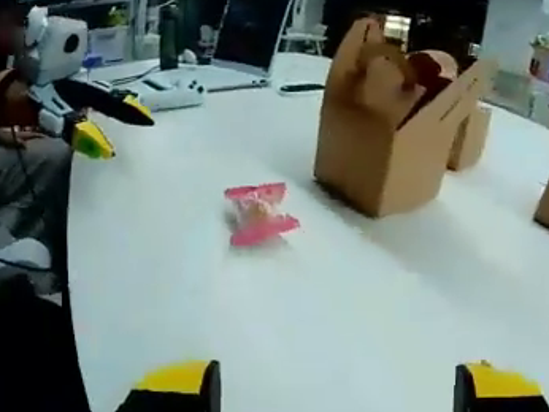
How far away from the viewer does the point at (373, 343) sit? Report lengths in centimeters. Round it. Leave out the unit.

17

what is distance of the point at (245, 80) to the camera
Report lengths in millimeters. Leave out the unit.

782

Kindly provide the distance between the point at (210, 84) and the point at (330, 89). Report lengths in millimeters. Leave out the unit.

517

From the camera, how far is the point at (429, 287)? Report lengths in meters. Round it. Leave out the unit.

0.21

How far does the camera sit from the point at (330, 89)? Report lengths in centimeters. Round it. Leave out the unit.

31

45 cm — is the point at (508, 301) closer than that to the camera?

Yes.

